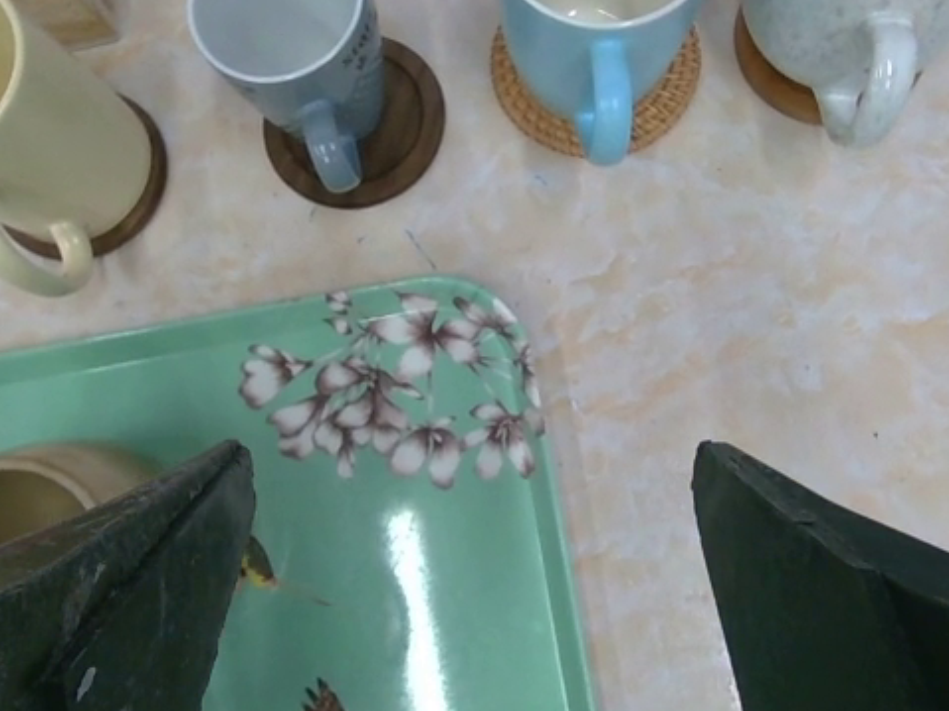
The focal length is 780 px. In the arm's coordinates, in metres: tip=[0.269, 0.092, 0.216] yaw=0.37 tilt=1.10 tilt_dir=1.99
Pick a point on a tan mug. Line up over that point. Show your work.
Tan mug: pixel (26, 135)
Going straight down, the gripper lands at: (525, 505)
Gap right in the picture ≈ -0.186 m
Gap up in the picture ≈ 0.137 m
Picture right, in the arm's axes = (cos(yaw), sin(yaw)) = (cos(0.37), sin(0.37)) = (0.932, 0.362)
Picture up, in the arm's axes = (-sin(yaw), cos(yaw)) = (-0.362, 0.932)
Move = gap right × picture right + gap up × picture up = -0.186 × (0.932, 0.362) + 0.137 × (-0.362, 0.932) = (-0.223, 0.060) m
New position = tip + move = (0.269, 0.092) + (-0.223, 0.060) = (0.046, 0.152) m
Distance to move = √((-0.223)² + 0.060²) = 0.231 m
Lined up already (within 0.02 m)? 0.231 ≥ 0.02, so no
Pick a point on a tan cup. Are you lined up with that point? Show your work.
Tan cup: pixel (8, 496)
Going straight down, the gripper lands at: (525, 505)
Gap right in the picture ≈ -0.194 m
Gap up in the picture ≈ 0.001 m
Picture right, in the arm's axes = (cos(yaw), sin(yaw)) = (cos(0.37), sin(0.37)) = (0.932, 0.362)
Picture up, in the arm's axes = (-sin(yaw), cos(yaw)) = (-0.362, 0.932)
Move = gap right × picture right + gap up × picture up = -0.194 × (0.932, 0.362) + 0.001 × (-0.362, 0.932) = (-0.181, -0.069) m
New position = tip + move = (0.269, 0.092) + (-0.181, -0.069) = (0.088, 0.023) m
Distance to move = √((-0.181)² + (-0.069)²) = 0.194 m
Lined up (within 0.02 m)? 0.194 ≥ 0.02, so no
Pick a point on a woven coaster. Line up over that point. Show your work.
Woven coaster: pixel (664, 105)
Going straight down, the gripper lands at: (525, 505)
Gap right in the picture ≈ 0.068 m
Gap up in the picture ≈ 0.185 m
Picture right, in the arm's axes = (cos(yaw), sin(yaw)) = (cos(0.37), sin(0.37)) = (0.932, 0.362)
Picture up, in the arm's axes = (-sin(yaw), cos(yaw)) = (-0.362, 0.932)
Move = gap right × picture right + gap up × picture up = 0.068 × (0.932, 0.362) + 0.185 × (-0.362, 0.932) = (-0.004, 0.197) m
New position = tip + move = (0.269, 0.092) + (-0.004, 0.197) = (0.265, 0.289) m
Distance to move = √((-0.004)² + 0.197²) = 0.197 m
Lined up already (within 0.02 m)? 0.197 ≥ 0.02, so no
